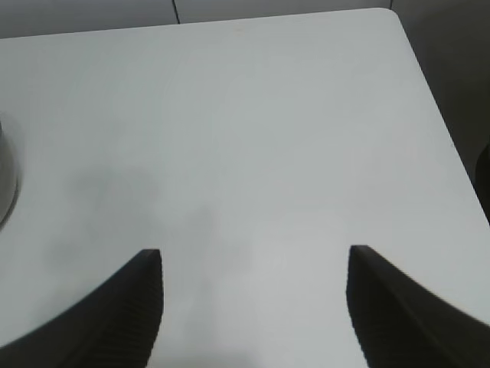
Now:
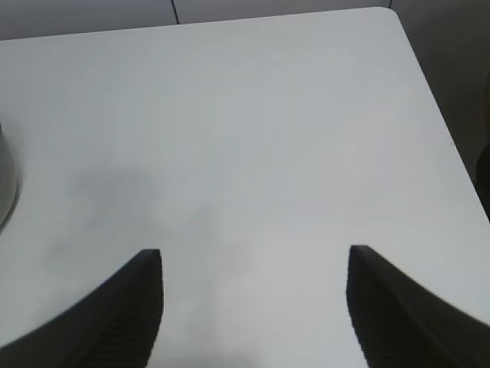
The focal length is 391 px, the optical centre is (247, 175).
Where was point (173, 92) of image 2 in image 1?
[173, 91]
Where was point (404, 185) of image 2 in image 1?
[404, 186]
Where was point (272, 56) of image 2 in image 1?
[272, 56]
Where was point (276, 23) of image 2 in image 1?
[277, 23]
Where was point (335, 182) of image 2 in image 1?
[335, 183]
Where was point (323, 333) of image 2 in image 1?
[322, 333]
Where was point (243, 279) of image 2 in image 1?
[242, 279]
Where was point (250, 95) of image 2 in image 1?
[250, 95]
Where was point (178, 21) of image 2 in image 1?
[178, 20]
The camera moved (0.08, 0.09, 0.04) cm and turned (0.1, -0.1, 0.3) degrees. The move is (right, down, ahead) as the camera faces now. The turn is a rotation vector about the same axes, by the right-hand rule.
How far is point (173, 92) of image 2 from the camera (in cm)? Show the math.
Match in image 1: (173, 91)
Lens distortion: small
With the camera's turn undone = (173, 91) rotated by (-0.1, 0.1, -0.3) degrees = (173, 92)
Parallax in x = 173 - 173 = 0 px, too small to triangulate
Depth ~ 51.4 cm
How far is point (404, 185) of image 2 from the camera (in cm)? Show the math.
Match in image 1: (404, 186)
Lens distortion: small
With the camera's turn undone = (404, 186) rotated by (-0.1, 0.1, -0.3) degrees = (405, 186)
Parallax in x = 405 - 404 = 1 px, too small to triangulate
Depth ~ 40.6 cm
